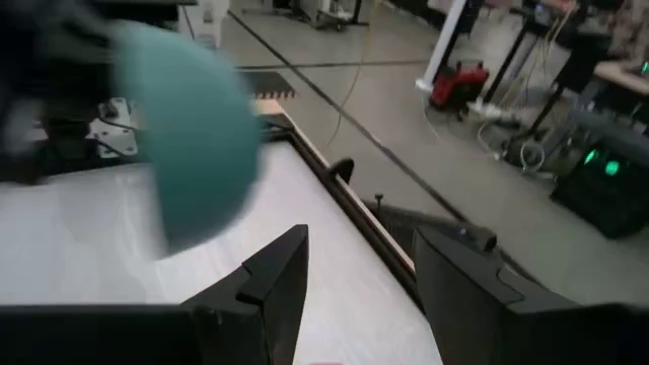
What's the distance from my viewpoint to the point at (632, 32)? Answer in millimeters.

2606 millimeters, roughly.

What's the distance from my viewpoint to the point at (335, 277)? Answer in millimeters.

472 millimeters, roughly.

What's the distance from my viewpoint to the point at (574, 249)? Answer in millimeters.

2227 millimeters, roughly.

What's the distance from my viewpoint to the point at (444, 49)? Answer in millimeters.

3449 millimeters, roughly.

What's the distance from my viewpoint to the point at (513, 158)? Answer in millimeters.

3088 millimeters, roughly.

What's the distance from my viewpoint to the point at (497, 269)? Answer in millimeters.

71 millimeters, roughly.

